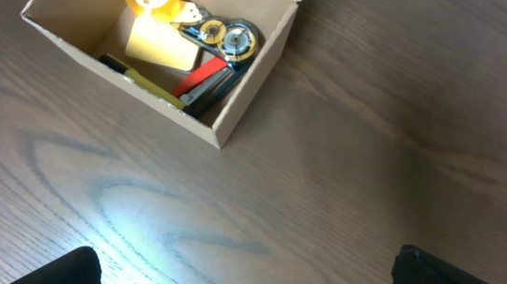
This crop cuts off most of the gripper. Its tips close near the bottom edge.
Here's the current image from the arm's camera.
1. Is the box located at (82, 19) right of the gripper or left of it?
Left.
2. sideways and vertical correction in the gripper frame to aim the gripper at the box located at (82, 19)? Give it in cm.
16.2 centimetres left; 7.3 centimetres up.
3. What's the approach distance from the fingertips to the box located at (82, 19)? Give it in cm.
Approximately 25.9 centimetres.
